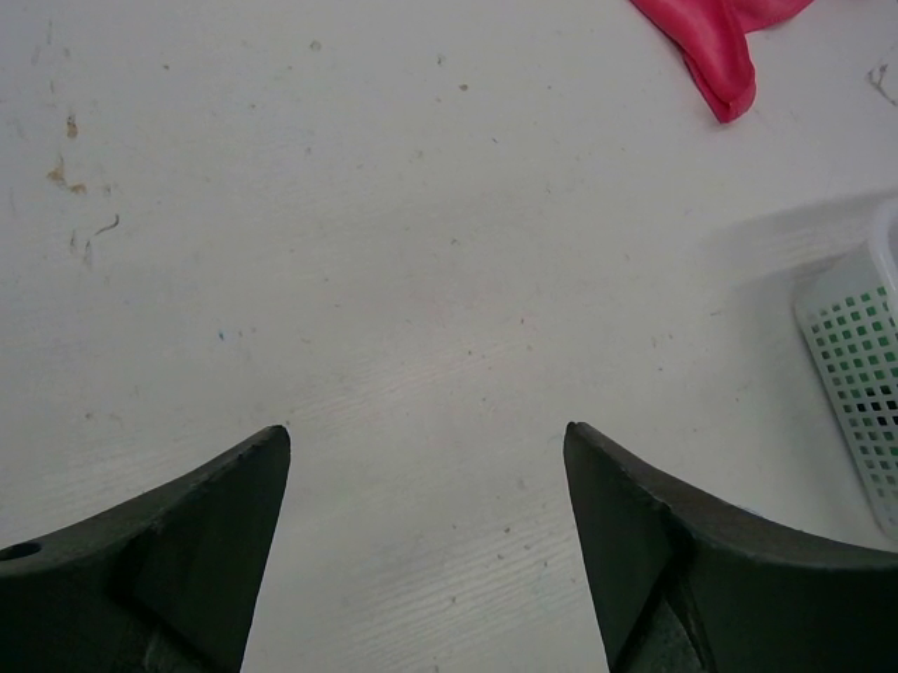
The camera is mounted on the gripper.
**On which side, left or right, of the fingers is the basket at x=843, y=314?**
right

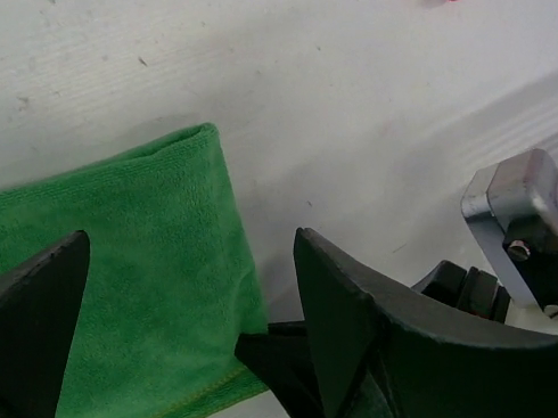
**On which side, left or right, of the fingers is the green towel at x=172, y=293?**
left

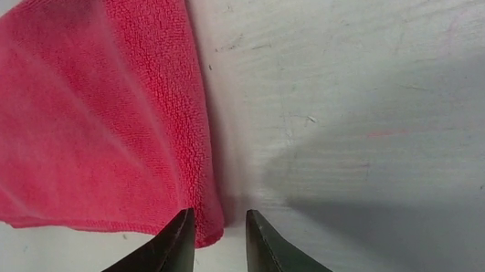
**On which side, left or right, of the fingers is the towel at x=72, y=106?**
left

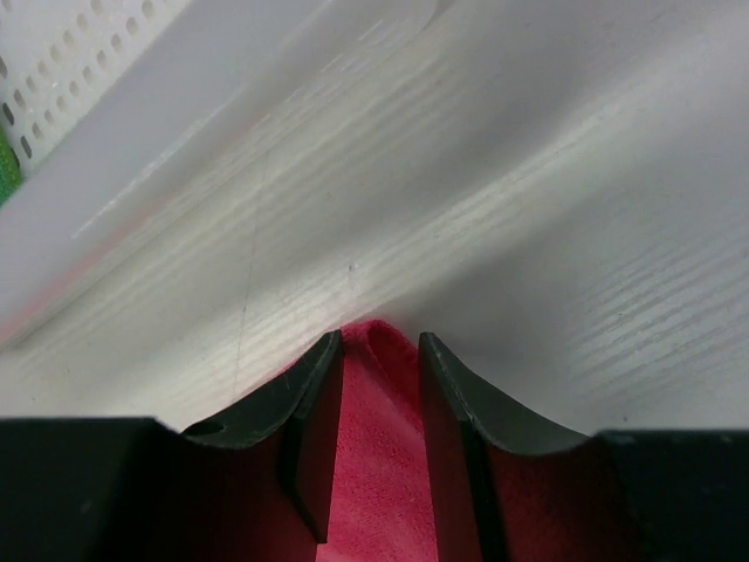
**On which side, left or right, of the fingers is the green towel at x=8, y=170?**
left

